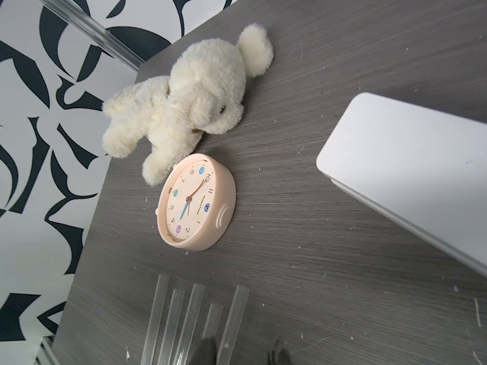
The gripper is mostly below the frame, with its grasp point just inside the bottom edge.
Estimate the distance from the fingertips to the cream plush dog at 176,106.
28.0 centimetres
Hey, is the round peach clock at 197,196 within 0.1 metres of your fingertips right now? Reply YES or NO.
NO
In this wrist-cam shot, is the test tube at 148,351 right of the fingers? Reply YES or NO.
NO
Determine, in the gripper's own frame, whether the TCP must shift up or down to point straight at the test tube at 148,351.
down
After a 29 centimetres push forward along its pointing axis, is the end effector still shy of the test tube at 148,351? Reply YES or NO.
NO
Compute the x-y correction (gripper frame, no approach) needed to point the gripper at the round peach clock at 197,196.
7.1 centimetres to the left, then 5.6 centimetres down
